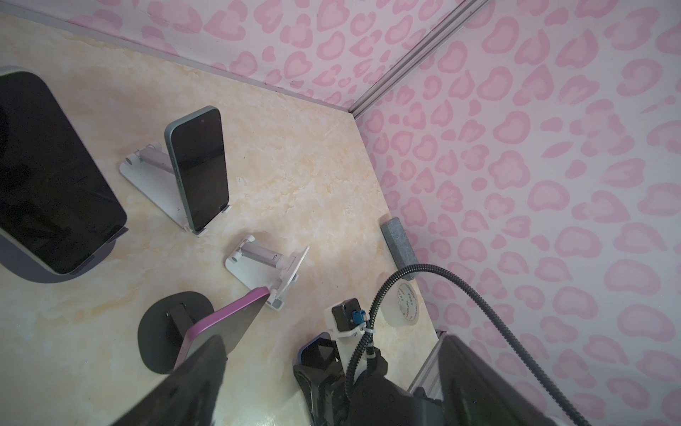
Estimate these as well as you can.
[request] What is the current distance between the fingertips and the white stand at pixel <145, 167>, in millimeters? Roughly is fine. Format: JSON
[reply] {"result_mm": 355}
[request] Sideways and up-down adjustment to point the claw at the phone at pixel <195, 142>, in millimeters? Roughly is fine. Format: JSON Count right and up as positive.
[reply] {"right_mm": -149, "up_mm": 34}
